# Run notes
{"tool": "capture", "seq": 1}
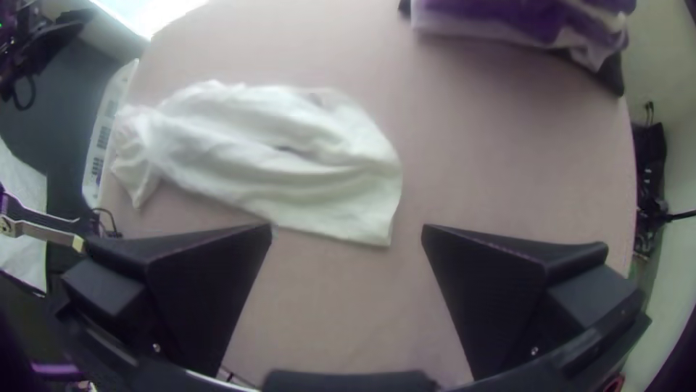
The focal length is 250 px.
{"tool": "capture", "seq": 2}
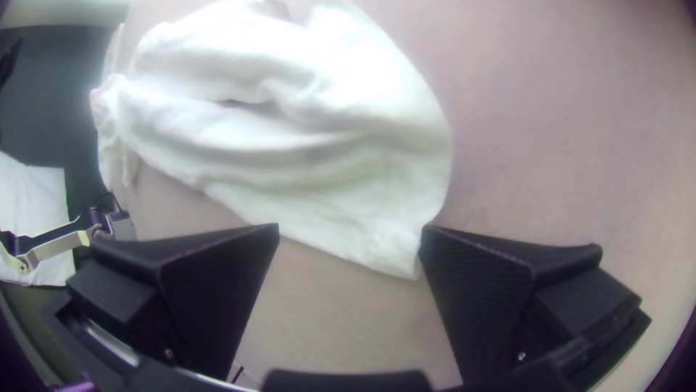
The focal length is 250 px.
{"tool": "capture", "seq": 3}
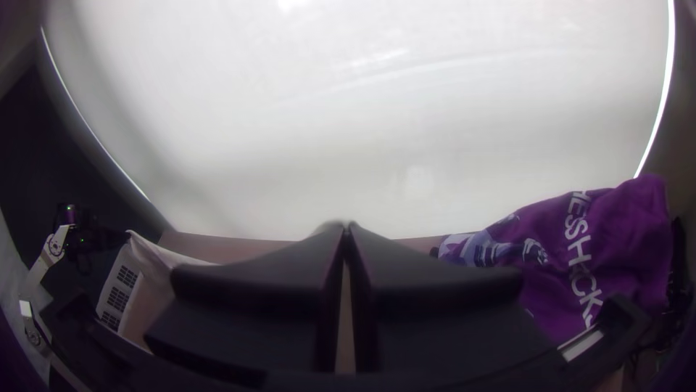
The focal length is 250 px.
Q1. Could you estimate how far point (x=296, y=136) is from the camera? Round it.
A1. 44 centimetres

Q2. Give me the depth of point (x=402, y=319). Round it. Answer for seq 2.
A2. 13 centimetres

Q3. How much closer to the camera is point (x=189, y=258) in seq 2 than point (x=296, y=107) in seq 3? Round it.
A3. 35 centimetres

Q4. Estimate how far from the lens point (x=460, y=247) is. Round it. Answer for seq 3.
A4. 23 centimetres

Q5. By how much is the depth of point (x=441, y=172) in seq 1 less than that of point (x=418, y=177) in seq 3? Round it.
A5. 21 centimetres

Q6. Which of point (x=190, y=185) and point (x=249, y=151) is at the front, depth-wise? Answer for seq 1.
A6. point (x=249, y=151)

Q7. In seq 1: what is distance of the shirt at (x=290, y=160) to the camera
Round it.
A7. 28 centimetres

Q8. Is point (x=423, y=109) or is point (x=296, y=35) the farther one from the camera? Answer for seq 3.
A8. point (x=423, y=109)

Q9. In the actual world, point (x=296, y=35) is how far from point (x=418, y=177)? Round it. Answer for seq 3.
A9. 32 centimetres

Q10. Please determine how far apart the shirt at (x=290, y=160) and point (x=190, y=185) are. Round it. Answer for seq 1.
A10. 17 centimetres

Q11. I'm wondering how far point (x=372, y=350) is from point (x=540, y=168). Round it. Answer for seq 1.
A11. 27 centimetres

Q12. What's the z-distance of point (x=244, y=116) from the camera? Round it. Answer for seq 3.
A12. 43 centimetres

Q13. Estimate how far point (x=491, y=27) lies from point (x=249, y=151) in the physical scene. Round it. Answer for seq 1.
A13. 32 centimetres

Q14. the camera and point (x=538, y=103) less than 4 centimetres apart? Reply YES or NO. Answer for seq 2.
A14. NO

